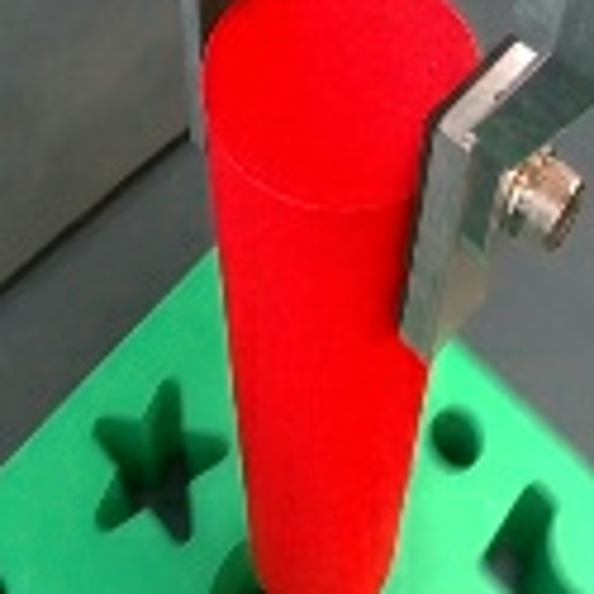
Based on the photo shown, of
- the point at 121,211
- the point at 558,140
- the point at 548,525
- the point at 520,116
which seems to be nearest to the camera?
the point at 520,116

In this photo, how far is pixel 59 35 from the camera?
38.7cm

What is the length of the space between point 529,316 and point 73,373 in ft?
0.78

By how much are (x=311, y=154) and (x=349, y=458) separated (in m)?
0.07

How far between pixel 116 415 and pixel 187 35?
176 mm

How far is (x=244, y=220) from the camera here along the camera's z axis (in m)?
0.14

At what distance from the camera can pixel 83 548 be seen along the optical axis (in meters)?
0.28

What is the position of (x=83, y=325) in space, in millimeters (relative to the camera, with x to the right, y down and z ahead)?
(-110, 11, 382)

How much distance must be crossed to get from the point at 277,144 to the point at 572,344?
11.58 inches

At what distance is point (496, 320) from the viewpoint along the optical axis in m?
0.39

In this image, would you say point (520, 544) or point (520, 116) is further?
point (520, 544)

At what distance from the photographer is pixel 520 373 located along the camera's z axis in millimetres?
377

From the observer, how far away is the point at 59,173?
1.288 ft

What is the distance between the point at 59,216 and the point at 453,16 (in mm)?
293

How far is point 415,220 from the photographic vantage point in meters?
0.13

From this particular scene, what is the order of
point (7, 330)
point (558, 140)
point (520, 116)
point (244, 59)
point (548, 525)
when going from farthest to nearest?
1. point (558, 140)
2. point (7, 330)
3. point (548, 525)
4. point (244, 59)
5. point (520, 116)

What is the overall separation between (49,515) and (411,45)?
0.686 ft

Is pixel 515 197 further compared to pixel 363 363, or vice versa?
pixel 363 363

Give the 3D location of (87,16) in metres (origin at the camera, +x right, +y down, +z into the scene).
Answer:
(-0.110, -0.110, 0.395)

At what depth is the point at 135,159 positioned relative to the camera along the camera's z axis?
0.42 m

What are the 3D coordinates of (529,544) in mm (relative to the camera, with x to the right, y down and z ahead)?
(99, 79, 316)

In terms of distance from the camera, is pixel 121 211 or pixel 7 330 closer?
pixel 7 330

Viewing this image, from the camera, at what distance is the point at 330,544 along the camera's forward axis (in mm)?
206
